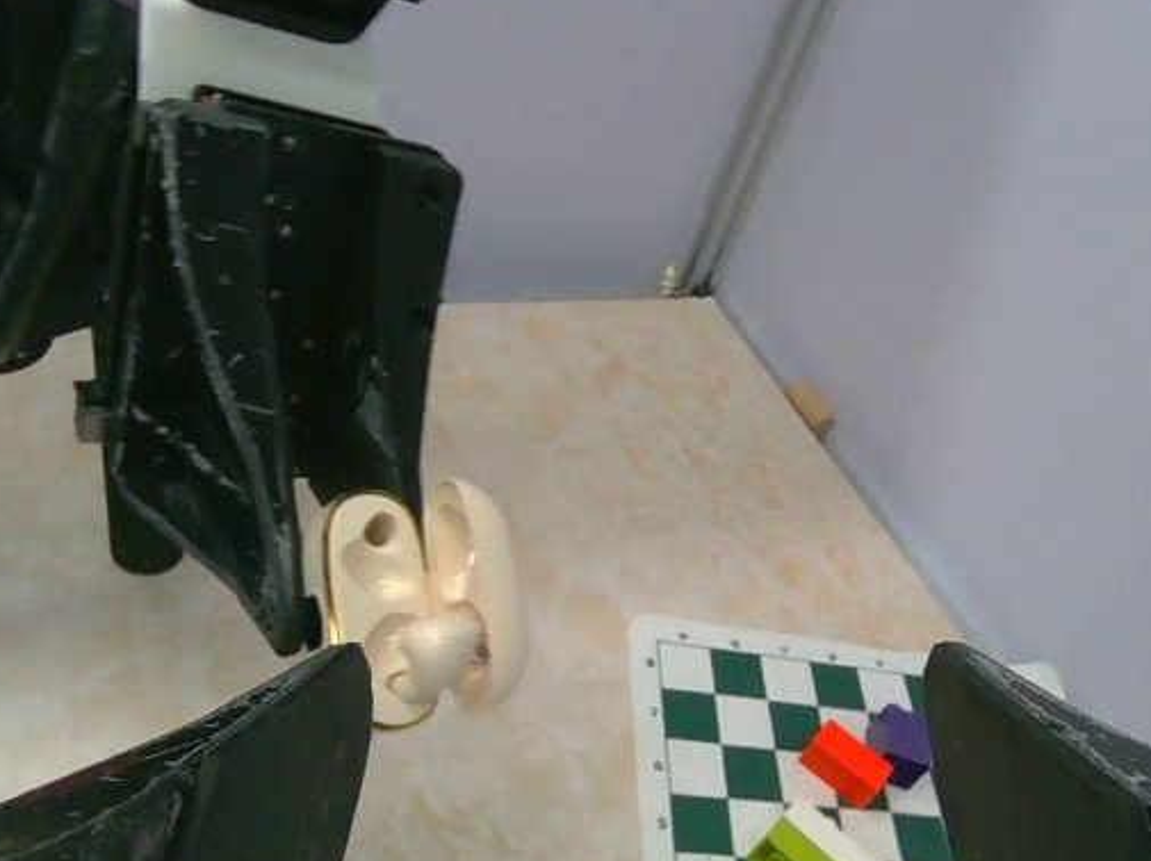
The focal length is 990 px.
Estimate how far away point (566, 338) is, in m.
0.849
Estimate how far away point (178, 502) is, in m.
0.251
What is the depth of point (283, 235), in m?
0.249
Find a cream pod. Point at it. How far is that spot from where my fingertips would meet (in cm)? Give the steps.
Where the fingertips would meet: at (648, 664), depth ≈ 14.9 cm
Cream pod: at (415, 588), depth ≈ 21.9 cm
Forward = object depth - fingertip depth = 21.9 - 14.9 = 7.0 cm
Right of the fingertips ≈ -5.4 cm
Down from the fingertips ≈ -0.7 cm
Total distance = √(forward² + right² + down²) = √(7.0² + (-5.4)² + (-0.7)²) = 8.9 cm
